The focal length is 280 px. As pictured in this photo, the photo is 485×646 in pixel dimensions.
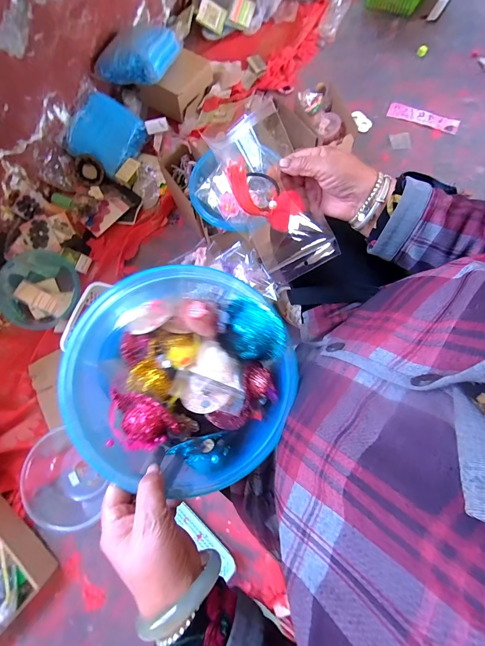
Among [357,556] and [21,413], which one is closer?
[357,556]

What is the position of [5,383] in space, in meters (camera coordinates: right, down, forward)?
(-0.686, 0.176, 0.822)

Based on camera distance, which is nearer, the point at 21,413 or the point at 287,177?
the point at 287,177

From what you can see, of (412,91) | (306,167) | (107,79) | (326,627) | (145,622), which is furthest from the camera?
(412,91)

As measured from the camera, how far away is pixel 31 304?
0.84m

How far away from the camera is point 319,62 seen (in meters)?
1.05

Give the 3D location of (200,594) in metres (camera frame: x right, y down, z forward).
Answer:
(-0.032, 0.211, 0.221)

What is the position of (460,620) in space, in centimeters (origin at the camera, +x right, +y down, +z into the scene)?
(9.1, 12.5, 11.9)

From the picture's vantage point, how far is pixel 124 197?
959 mm

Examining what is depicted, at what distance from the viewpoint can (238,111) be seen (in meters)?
1.00

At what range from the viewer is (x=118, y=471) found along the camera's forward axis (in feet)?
0.86

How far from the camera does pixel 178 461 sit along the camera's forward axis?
296 millimetres

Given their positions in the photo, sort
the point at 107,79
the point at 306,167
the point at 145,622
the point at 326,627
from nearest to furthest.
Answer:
the point at 326,627, the point at 145,622, the point at 306,167, the point at 107,79

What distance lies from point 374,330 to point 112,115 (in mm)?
1105

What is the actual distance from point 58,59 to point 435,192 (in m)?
1.10

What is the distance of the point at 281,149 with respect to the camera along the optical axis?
84.2 centimetres

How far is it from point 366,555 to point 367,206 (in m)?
0.33

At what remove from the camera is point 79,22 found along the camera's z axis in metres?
0.85

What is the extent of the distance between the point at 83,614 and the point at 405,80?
6.375 ft

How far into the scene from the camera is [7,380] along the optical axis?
0.82 meters

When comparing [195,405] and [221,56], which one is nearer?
[195,405]

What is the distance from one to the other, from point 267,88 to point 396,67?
48.7 centimetres

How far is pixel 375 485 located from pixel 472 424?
60 millimetres
